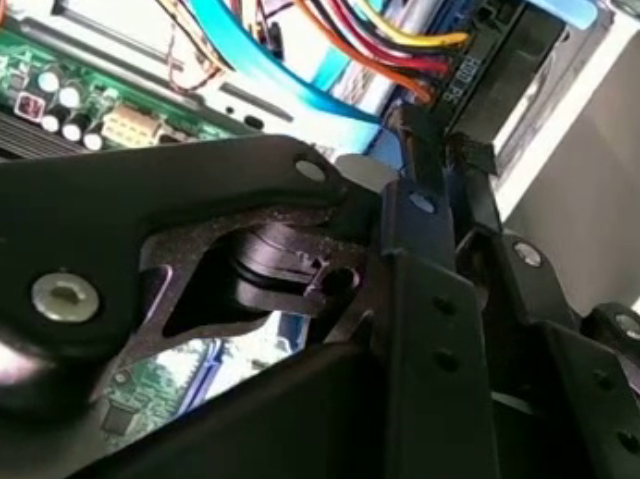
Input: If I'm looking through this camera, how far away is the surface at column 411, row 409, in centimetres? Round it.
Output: The camera is 7 cm from the surface at column 411, row 409.
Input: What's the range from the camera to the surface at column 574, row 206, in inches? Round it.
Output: 11 in.
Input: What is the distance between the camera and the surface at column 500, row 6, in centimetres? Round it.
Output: Somewhere near 15 cm.
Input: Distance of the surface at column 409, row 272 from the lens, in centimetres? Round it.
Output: The surface at column 409, row 272 sits about 10 cm away.
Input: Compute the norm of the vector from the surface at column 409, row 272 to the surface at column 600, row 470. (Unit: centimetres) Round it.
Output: Straight line: 3 cm.
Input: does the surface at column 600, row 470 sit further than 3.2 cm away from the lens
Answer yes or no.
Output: Yes
